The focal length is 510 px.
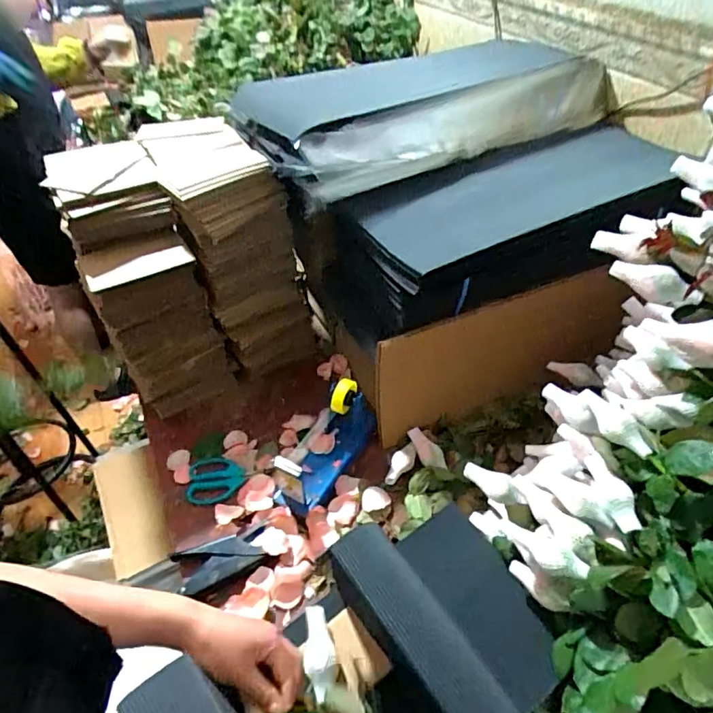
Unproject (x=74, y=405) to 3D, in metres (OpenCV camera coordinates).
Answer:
(-1.099, 0.190, 1.973)

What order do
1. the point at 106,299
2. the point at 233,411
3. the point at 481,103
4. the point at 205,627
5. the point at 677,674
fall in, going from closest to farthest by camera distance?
the point at 677,674
the point at 205,627
the point at 106,299
the point at 481,103
the point at 233,411

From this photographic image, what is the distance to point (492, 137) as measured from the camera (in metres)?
0.83

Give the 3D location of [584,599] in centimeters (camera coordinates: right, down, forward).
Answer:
(21.6, 22.9, 47.8)

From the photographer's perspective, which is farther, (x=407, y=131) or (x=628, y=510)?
(x=407, y=131)

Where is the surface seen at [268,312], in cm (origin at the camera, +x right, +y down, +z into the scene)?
(-15.1, -7.5, 87.0)

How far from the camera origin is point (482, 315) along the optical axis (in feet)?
2.44

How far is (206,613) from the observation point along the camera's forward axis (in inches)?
19.42

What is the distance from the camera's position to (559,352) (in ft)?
2.70

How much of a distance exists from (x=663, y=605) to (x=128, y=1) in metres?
1.90

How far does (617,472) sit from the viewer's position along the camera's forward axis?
524mm

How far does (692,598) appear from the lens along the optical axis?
1.430 feet

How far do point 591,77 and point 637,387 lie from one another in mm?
558

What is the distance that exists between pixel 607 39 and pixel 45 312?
2.54 m

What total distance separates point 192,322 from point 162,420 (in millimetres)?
179

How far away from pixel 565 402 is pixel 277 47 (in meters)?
1.13

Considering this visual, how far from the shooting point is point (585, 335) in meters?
0.82

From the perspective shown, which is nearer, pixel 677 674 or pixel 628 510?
pixel 677 674

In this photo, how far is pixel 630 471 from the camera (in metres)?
0.52

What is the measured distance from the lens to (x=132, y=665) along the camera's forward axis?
530mm

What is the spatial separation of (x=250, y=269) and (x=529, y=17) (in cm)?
80.7

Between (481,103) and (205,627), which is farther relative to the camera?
(481,103)

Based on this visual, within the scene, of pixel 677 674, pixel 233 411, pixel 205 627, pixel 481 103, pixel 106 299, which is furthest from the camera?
pixel 233 411
